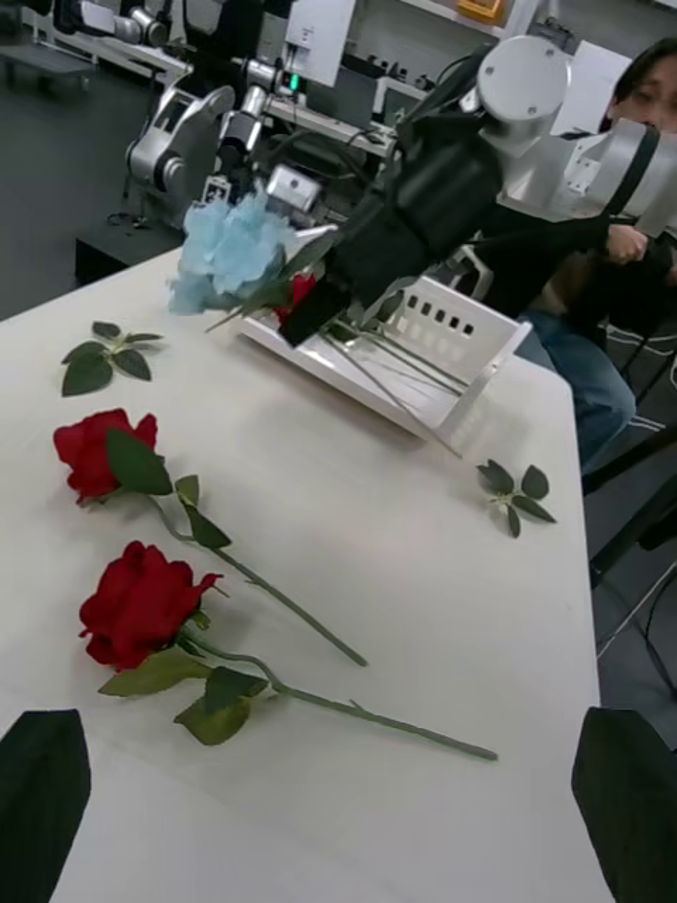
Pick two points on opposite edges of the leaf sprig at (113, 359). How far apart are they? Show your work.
Real size ≈ 8.7 cm
Edges: (64, 359), (144, 359)
Size in the image = 144 - 64 = 80 px
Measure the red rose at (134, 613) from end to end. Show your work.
Real size ≈ 7.8 cm
Edges: (101, 662), (169, 562)
Size in the image = √((169 - 101)² + (662 - 562)²) = 121 px
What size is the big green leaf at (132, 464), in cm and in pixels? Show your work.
Real size ≈ 6.6 cm
Edges: (106, 442), (169, 495)
Size in the image = √((169 - 106)² + (495 - 442)²) = 82 px
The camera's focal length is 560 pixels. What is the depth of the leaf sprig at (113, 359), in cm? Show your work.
Distance from the camera = focal length · real size / size in the image = 560 · 8.7 / 80 = 60.9 cm
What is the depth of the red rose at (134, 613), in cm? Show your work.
Distance from the camera = focal length · real size / size in the image = 560 · 7.8 / 121 = 36.1 cm
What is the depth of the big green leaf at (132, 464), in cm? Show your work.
Distance from the camera = focal length · real size / size in the image = 560 · 6.6 / 82 = 45.1 cm
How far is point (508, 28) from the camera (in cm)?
432.1
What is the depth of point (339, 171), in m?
3.145
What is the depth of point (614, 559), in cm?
117.4
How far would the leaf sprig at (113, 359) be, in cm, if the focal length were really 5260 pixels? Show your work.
Distance from the camera = focal length · real size / size in the image = 5260 · 8.7 / 80 = 572.0 cm
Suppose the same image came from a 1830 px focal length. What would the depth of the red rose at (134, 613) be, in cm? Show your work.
Distance from the camera = focal length · real size / size in the image = 1830 · 7.8 / 121 = 118.0 cm
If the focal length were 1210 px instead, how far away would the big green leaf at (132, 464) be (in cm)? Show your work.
Distance from the camera = focal length · real size / size in the image = 1210 · 6.6 / 82 = 97.4 cm
